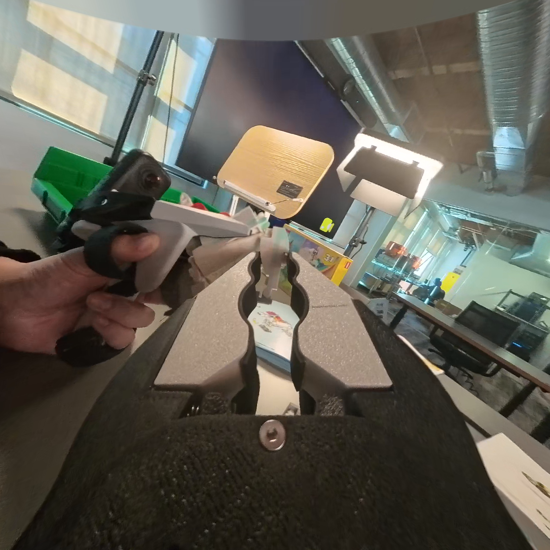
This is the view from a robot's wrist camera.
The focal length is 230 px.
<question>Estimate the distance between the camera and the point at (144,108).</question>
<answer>around 2.290 m</answer>
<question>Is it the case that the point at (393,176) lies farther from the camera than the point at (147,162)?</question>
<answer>yes</answer>
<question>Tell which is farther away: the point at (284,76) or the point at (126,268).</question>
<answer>the point at (284,76)</answer>
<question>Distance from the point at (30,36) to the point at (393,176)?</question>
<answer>around 2.857 m</answer>
